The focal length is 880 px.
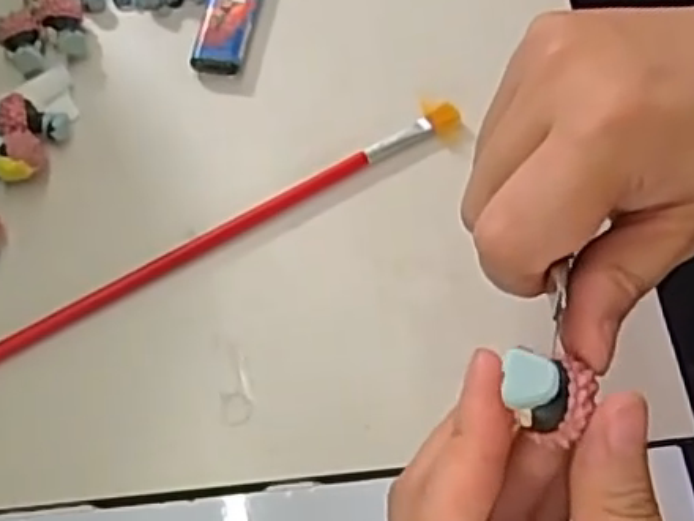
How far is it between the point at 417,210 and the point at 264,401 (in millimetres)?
99

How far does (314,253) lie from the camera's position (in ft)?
1.154

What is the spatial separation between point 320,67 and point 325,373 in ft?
0.482

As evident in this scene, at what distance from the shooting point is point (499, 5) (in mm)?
423

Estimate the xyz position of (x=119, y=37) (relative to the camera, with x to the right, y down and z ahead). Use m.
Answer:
(-0.107, -0.105, 0.409)

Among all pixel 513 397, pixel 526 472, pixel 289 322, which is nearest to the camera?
pixel 513 397

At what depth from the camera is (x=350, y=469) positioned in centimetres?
31.2

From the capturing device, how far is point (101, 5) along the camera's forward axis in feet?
1.360

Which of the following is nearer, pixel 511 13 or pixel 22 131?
pixel 22 131

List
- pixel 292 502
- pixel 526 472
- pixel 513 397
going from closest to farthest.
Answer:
pixel 513 397
pixel 526 472
pixel 292 502

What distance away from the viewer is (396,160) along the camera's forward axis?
14.52 inches

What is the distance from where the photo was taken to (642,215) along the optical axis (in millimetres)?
215

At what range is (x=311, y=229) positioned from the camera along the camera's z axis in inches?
14.05

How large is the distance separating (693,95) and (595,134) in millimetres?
29

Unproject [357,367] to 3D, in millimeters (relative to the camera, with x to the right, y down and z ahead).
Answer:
(4, 40, 328)

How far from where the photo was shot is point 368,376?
1.069 feet

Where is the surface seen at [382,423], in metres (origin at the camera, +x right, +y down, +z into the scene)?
(0.013, 0.058, 0.317)

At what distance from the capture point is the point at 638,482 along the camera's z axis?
18.6 cm

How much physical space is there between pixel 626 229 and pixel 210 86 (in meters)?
0.229

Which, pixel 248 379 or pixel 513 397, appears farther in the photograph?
pixel 248 379

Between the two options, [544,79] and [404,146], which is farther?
[404,146]

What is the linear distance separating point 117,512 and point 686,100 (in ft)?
0.741

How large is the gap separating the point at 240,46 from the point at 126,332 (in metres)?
0.140
